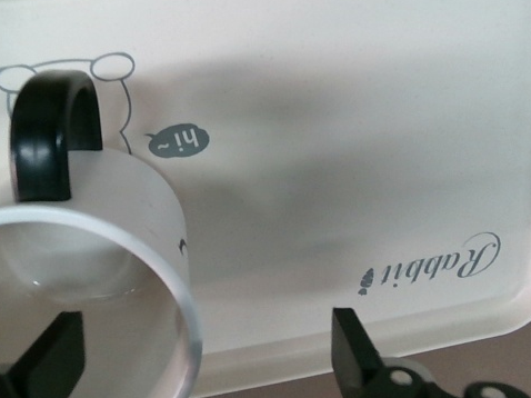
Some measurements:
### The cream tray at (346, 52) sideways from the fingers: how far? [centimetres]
Looks like 6.1 cm to the right.

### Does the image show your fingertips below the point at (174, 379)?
No.

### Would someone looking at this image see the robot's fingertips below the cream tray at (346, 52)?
Yes.

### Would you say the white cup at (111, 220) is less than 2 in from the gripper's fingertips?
No

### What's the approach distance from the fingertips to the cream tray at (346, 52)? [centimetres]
It's 4.7 cm.

